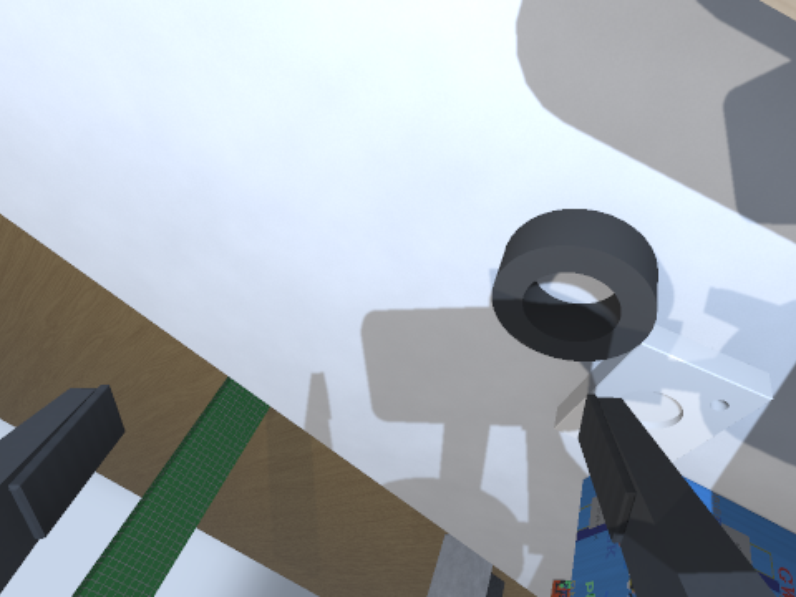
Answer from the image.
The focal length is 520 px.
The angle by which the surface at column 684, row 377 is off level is 0°.
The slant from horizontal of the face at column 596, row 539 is 90°.
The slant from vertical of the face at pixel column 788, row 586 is 0°.
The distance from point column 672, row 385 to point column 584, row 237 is 8 cm.
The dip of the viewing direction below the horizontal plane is 40°.
